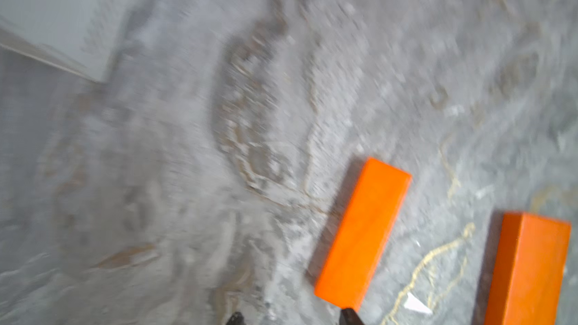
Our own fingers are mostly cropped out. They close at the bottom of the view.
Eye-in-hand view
<question>Which way is the orange block located at (382, 187) from the fingertips, left or right, and how far, in metres? Format: JSON Use signs: + is left.</question>
<answer>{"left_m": -0.056}</answer>
<question>Along the gripper's pointing direction, how far is the fingertip plane from the orange block located at (382, 187), in metres? Format: JSON</question>
<answer>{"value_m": 0.067}</answer>
<question>wrist camera vertical offset from the tool axis to the orange block located at (382, 187)
(in metres) Format: JSON Count up as positive.</question>
<answer>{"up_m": 0.023}</answer>
